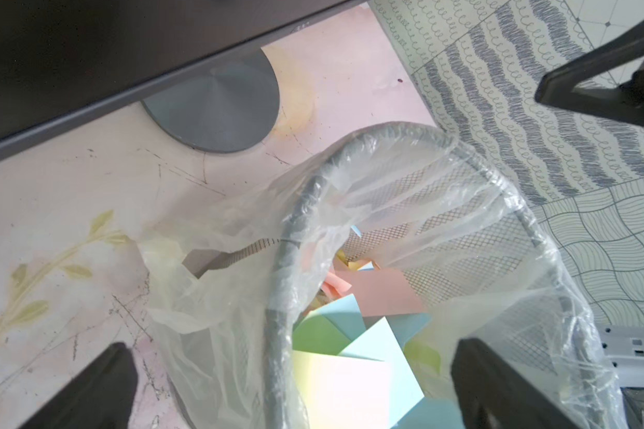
**Q: fingertip offset to the pale yellow sticky note near 345,386 in gripper frame?**
1.2 inches right, 4.6 inches down, 2.6 inches forward

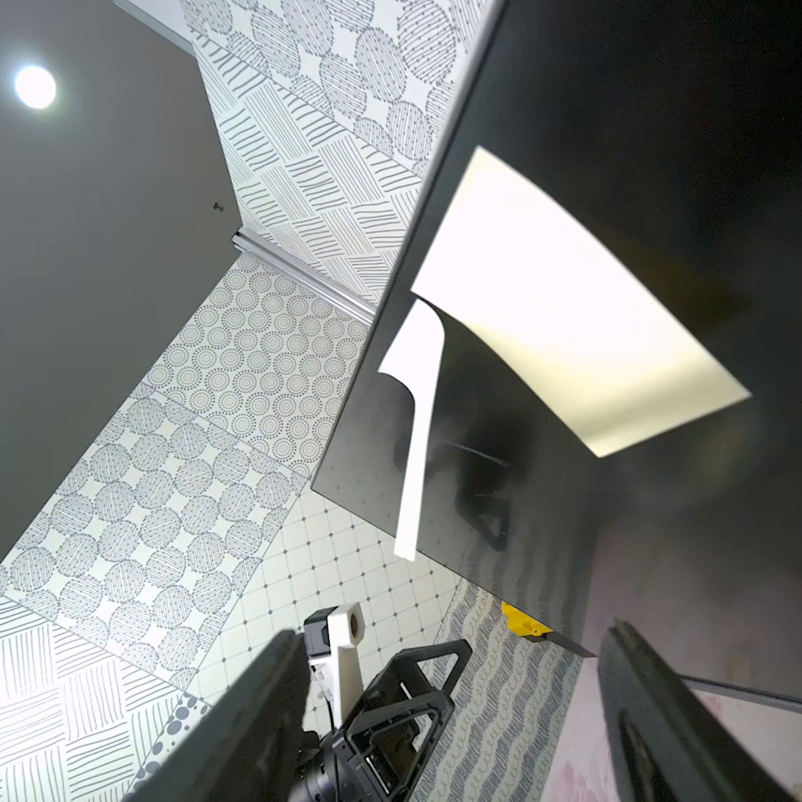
**Q: fingertip offset to the pale yellow sticky note near 518,274 in gripper frame?**
0.7 inches right, 2.4 inches up, 2.1 inches forward

